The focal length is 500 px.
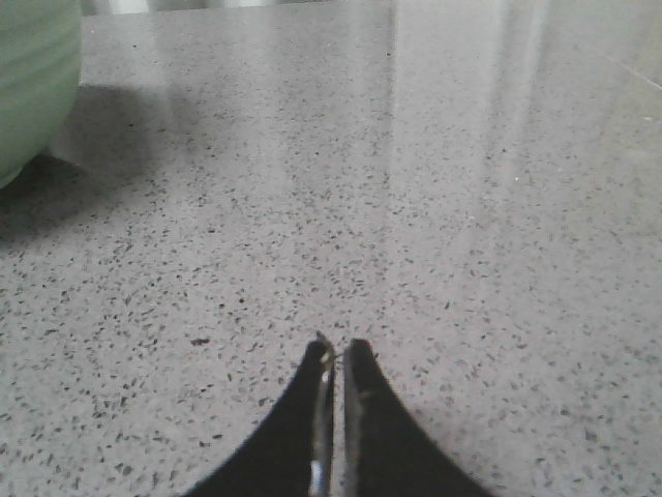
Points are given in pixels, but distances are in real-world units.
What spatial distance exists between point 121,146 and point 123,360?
0.166 meters

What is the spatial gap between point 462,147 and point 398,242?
3.79 inches

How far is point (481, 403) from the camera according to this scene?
151mm

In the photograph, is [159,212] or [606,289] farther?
[159,212]

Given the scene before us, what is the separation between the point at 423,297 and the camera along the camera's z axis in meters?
0.188

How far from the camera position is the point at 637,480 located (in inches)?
5.15

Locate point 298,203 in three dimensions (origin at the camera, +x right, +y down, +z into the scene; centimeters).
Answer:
(-1.7, -1.6, 24.1)

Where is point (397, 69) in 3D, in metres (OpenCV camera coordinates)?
(0.048, -0.127, 0.387)

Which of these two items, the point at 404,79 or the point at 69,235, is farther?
the point at 404,79

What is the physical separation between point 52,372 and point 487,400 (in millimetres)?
137

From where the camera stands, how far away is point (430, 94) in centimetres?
34.6

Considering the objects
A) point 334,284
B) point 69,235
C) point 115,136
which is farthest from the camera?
point 115,136

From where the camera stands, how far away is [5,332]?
0.178 m

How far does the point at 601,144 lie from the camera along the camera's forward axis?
28.0cm

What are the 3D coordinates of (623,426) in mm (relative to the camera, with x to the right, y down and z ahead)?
(81, 53, 144)

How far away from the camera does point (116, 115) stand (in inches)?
13.01

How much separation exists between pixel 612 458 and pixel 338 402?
86 millimetres

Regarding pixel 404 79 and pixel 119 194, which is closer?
pixel 119 194

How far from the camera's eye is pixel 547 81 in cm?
35.8

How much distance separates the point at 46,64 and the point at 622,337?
244 millimetres

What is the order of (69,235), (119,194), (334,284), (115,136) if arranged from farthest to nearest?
1. (115,136)
2. (119,194)
3. (69,235)
4. (334,284)

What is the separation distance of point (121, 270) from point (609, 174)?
232mm

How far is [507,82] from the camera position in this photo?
1.182 feet
